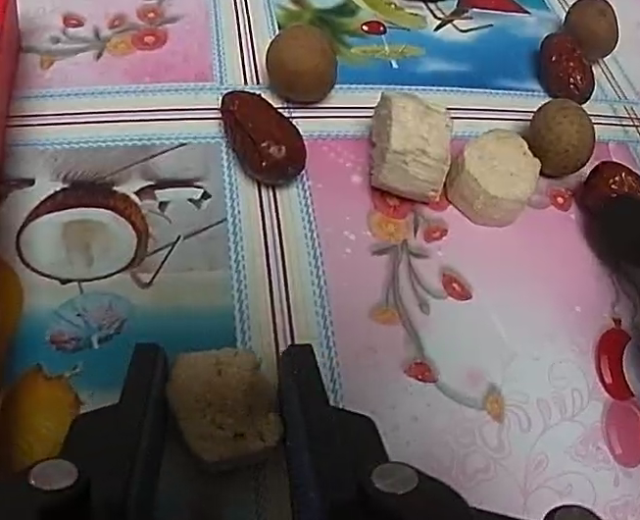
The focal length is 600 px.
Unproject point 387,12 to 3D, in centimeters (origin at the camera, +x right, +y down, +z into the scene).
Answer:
(2.7, -9.0, 21.0)

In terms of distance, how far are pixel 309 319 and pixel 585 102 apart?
0.130 meters

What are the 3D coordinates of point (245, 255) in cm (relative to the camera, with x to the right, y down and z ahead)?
(-1.8, -0.1, 14.7)

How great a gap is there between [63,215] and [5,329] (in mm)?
34

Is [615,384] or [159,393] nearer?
[159,393]

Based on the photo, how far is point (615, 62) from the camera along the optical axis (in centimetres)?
22.4

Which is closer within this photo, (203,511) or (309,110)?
(203,511)

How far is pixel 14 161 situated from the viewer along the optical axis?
14.9 cm

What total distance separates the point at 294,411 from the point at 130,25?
146mm

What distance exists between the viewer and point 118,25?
7.24 inches

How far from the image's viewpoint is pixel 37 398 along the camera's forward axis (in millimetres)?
119

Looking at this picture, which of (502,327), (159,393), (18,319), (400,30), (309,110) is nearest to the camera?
(159,393)

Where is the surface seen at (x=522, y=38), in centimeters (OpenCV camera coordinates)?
(8.2, -8.4, 21.7)

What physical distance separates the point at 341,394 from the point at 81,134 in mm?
100

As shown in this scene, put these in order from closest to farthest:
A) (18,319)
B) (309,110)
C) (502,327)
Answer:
(18,319) < (502,327) < (309,110)

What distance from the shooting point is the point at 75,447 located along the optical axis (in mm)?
86

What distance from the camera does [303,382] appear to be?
108 mm

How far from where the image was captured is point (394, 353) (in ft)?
0.462

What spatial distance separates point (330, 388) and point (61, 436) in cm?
6.0

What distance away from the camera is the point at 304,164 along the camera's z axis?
15.4 centimetres

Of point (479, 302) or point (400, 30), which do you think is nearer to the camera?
point (479, 302)

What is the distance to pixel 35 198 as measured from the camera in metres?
0.144

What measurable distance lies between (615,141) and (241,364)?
6.23 inches
